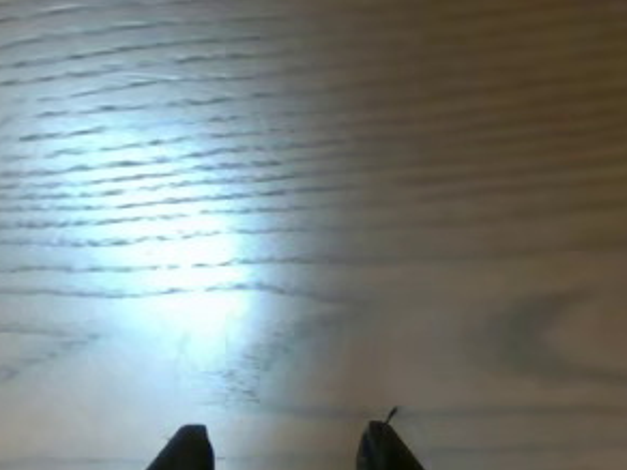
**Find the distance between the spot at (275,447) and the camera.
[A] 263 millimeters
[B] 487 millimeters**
A

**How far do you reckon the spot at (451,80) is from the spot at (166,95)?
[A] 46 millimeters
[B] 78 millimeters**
B

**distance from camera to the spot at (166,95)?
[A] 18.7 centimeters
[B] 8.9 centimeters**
A

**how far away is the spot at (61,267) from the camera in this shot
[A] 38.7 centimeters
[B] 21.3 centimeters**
B

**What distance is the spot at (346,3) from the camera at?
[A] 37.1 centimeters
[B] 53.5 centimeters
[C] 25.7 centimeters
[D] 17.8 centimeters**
D

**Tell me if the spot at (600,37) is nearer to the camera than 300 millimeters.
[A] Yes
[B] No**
A

